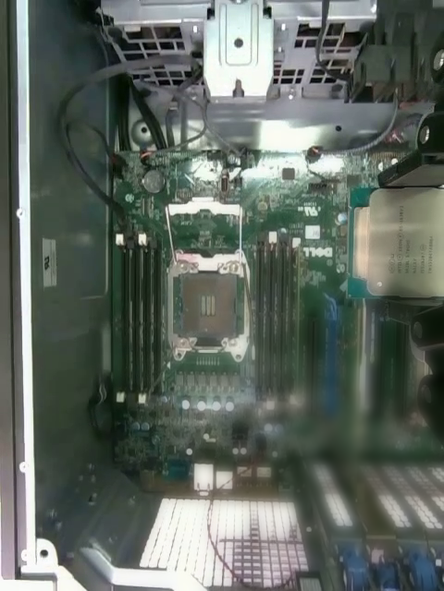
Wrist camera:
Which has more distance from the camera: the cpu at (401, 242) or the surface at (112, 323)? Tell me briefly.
It would be the surface at (112, 323).

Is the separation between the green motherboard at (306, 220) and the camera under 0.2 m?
no

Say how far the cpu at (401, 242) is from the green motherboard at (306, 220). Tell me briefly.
It's about 0.200 m.

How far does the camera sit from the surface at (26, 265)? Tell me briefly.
0.193 m or so.

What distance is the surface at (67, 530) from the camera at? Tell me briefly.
The camera is 0.222 m from the surface at (67, 530).

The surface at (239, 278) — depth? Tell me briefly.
Roughly 0.333 m from the viewpoint.

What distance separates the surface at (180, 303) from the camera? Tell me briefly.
Maybe 0.336 m.

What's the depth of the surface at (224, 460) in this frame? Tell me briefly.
I'd say 0.329 m.

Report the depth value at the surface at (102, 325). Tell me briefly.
It's about 0.323 m away.

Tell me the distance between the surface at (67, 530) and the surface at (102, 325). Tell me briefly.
I'd say 0.156 m.

